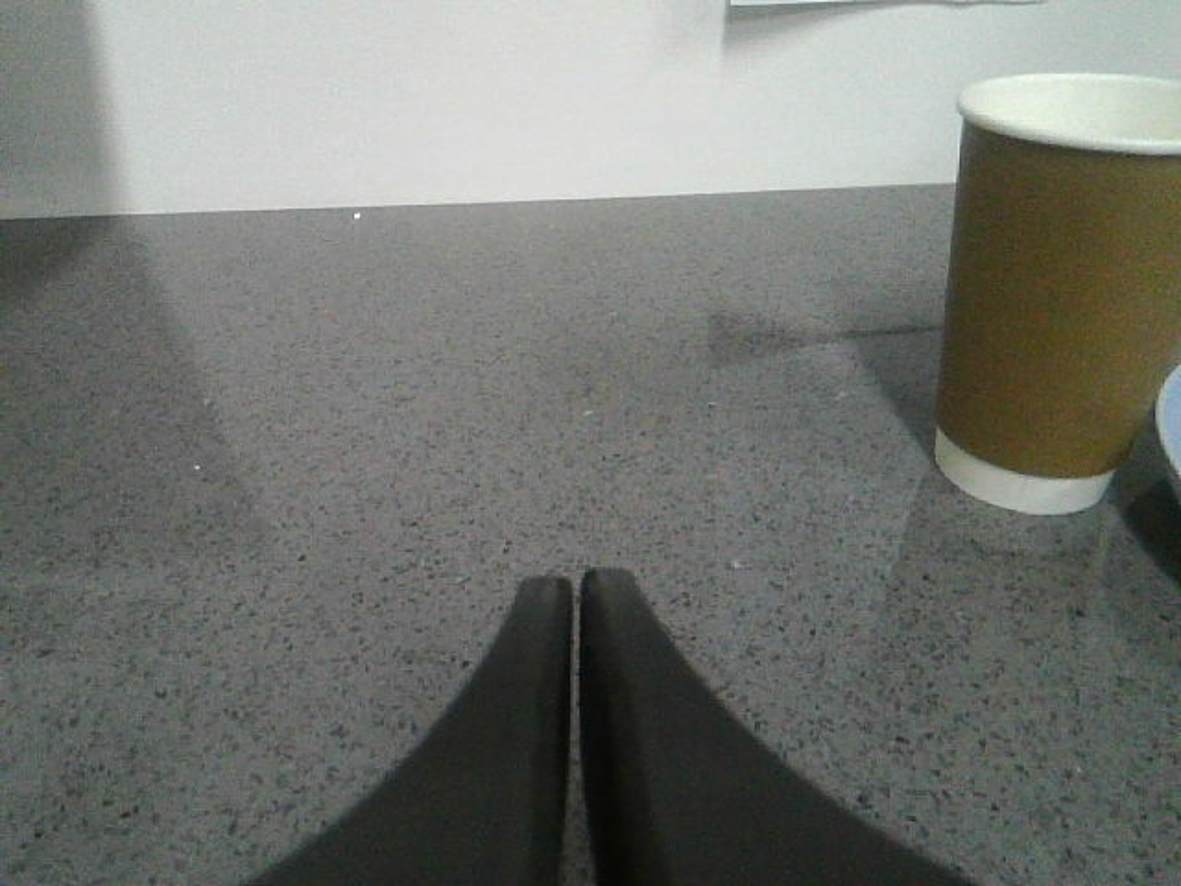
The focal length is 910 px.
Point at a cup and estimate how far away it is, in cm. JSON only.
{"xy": [1052, 277], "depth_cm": 26.3}
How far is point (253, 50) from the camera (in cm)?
56.1
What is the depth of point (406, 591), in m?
0.276
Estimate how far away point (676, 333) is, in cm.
42.0
